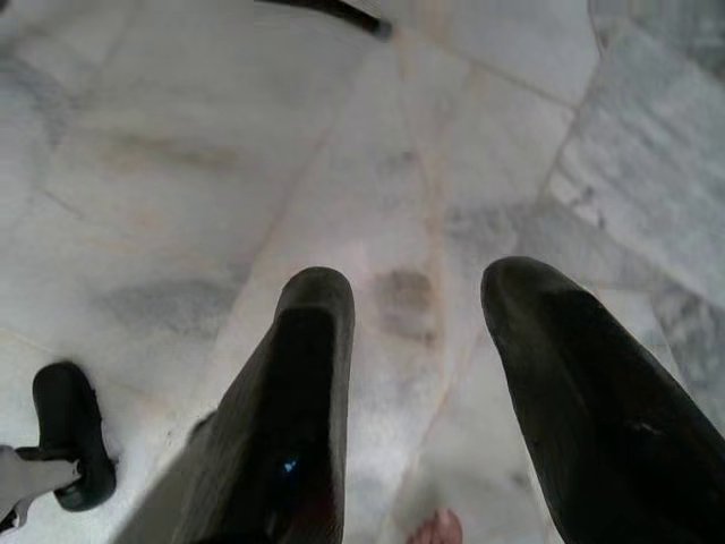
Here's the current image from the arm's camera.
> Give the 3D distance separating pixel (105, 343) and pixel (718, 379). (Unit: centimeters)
84.6 cm
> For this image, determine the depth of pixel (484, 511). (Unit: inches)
24.2 in
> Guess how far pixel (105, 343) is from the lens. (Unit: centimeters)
60.5 cm
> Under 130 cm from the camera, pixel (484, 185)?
yes
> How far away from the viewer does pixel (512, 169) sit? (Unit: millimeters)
641 mm
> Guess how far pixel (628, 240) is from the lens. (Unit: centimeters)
64.7 cm
